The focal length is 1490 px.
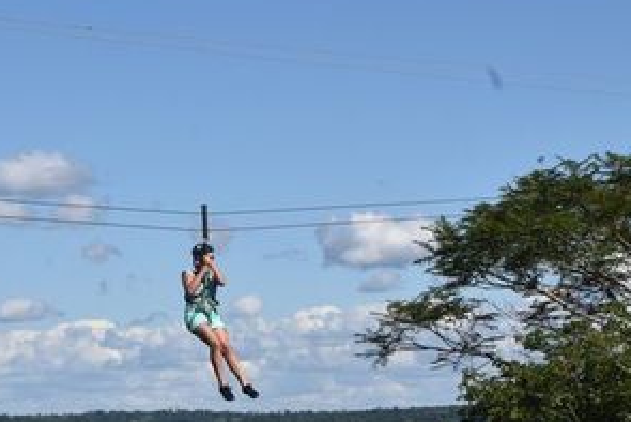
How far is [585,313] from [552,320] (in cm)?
135

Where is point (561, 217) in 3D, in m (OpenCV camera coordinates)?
(4.28, 0.11, 26.07)

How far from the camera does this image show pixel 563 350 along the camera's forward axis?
20.2 metres

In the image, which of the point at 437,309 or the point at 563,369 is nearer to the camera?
the point at 563,369

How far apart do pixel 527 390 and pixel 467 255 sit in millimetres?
8843

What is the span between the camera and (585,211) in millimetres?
26580

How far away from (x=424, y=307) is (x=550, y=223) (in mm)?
3561

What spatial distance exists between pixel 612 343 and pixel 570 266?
6905 mm

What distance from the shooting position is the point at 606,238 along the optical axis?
2612 centimetres

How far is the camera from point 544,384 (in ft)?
63.2

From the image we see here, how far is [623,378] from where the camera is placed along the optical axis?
18.5 meters

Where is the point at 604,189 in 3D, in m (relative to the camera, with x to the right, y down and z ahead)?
(5.07, -0.37, 26.36)

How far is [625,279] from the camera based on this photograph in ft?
86.5

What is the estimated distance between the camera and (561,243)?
26415mm

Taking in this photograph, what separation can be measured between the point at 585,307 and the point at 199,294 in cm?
1525

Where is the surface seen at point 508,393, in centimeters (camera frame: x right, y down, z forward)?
(252, 238, 1955)

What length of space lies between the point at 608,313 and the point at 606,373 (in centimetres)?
588

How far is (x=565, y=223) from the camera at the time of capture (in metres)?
26.0

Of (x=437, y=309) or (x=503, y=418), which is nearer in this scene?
(x=503, y=418)

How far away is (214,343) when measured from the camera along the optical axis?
1280cm
